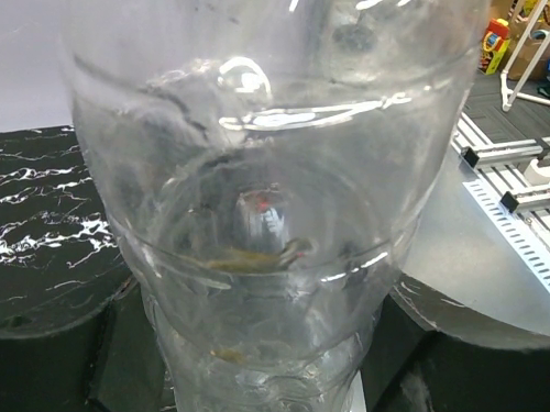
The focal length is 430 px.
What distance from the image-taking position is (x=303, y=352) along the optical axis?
92 millimetres

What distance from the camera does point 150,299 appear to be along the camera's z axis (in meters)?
0.100

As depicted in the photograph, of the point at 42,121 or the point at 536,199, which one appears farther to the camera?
the point at 42,121

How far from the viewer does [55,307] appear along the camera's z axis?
8.2 centimetres

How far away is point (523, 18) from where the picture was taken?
2669 millimetres

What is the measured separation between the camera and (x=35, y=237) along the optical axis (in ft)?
1.930

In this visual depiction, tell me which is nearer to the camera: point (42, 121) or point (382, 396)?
point (382, 396)

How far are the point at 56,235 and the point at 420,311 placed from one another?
609 millimetres

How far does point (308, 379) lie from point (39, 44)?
0.780m

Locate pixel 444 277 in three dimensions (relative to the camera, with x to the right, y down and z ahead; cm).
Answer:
(23.9, 10.1, 60.6)

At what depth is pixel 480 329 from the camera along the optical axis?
74mm

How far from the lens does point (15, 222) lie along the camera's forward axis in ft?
1.976

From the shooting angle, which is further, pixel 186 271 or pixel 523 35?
pixel 523 35

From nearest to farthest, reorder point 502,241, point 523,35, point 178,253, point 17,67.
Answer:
1. point 178,253
2. point 502,241
3. point 17,67
4. point 523,35

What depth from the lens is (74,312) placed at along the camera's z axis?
0.079m

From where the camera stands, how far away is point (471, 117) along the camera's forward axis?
232.0cm

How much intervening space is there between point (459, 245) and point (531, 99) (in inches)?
91.55

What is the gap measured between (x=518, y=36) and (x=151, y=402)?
3062 mm

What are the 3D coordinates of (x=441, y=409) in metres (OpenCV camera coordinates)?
(0.027, 0.033, 0.070)

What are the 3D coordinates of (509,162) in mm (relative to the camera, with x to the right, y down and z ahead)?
(431, -81, 783)

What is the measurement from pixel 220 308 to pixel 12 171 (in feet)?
2.330

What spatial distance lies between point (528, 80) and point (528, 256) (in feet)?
8.168

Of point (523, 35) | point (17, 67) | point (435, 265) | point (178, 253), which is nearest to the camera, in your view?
point (178, 253)
